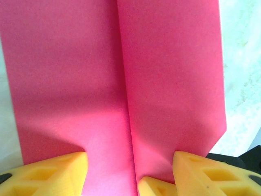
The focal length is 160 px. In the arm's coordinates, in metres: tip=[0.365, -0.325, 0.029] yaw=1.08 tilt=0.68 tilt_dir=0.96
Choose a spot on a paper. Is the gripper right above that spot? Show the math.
Paper: at (82, 82)
Where the gripper would land: (121, 149)
Gap right in the image: about -0.016 m
Gap up in the image: about 0.047 m
Image right, in the arm's axes = (cos(yaw), sin(yaw)) = (cos(1.08), sin(1.08)) = (0.471, 0.882)
Image up, in the arm's axes = (-sin(yaw), cos(yaw)) = (-0.882, 0.471)
Move = gap right * image right + gap up * image up = -0.016 * (0.471, 0.882) + 0.047 * (-0.882, 0.471) = (-0.049, 0.008) m
Target = tip + move = (0.365, -0.325) + (-0.049, 0.008) = (0.316, -0.317) m
Length of the move = sqrt((-0.049)^2 + 0.008^2) = 0.050 m
Lined up (within 0.02 m)? 0.050 >= 0.02, so no
